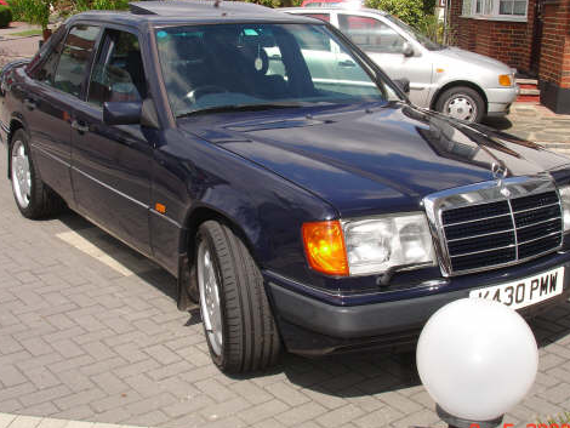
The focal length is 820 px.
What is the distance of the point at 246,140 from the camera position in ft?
14.4

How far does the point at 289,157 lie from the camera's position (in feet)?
13.5

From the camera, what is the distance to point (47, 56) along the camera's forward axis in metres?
6.75

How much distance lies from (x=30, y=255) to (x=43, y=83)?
1.41 meters

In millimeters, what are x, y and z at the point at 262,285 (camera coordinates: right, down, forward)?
(-107, 340, 3888)

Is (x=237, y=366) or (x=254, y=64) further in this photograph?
(x=254, y=64)

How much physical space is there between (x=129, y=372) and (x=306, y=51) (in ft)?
7.90

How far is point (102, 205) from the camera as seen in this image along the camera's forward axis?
216 inches

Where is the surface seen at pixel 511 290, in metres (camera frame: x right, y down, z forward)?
(1.06, 0.36, 3.84)

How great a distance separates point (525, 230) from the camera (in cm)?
395

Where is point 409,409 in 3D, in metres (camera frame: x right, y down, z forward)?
(0.59, 0.93, 3.92)

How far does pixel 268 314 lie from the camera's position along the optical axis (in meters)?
3.91

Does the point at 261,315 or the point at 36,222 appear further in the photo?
the point at 36,222

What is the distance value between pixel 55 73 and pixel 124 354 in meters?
2.86

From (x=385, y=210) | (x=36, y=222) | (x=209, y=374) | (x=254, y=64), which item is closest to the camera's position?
(x=385, y=210)

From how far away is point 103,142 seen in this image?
17.5 ft

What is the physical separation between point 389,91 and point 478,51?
1484 centimetres

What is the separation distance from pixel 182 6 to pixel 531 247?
3121 mm

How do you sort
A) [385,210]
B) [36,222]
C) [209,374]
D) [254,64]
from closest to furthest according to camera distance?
[385,210], [209,374], [254,64], [36,222]

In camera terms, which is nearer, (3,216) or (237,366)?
(237,366)

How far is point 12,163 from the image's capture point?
7.45 metres

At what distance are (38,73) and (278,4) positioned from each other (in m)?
19.5

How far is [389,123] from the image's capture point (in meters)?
4.79
